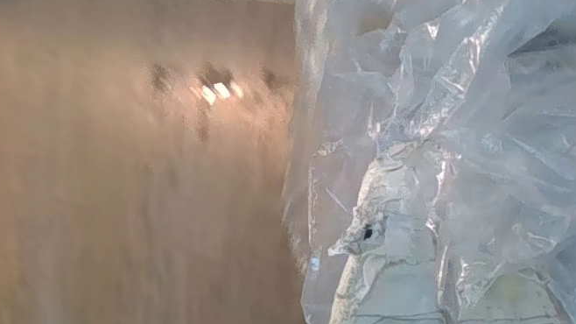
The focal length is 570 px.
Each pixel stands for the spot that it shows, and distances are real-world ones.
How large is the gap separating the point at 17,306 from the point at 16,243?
0.507ft

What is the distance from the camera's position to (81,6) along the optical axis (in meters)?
1.23

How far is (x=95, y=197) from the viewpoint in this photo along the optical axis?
1206 mm

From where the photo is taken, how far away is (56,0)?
128.9 cm

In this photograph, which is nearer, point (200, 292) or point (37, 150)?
point (200, 292)

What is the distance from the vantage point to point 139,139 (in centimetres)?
111.0

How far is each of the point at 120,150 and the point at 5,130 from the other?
441mm

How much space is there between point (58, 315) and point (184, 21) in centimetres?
72.8

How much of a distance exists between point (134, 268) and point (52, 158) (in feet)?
1.14

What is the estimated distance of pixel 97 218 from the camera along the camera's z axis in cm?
120.5

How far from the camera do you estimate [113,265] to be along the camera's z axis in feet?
3.87

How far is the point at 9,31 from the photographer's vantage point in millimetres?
1428

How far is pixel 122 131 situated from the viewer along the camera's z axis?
1.15 m

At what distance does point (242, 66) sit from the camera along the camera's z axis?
938 millimetres

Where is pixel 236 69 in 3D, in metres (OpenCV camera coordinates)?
(-0.078, -0.148, 0.946)

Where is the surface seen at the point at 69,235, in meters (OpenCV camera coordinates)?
(-0.454, 0.158, 1.275)

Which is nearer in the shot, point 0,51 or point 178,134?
point 178,134

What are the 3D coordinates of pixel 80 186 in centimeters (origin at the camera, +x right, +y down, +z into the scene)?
(-41.8, 5.4, 124.2)

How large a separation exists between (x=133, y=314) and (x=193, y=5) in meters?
0.59

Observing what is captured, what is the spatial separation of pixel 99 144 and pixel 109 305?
1.053 ft
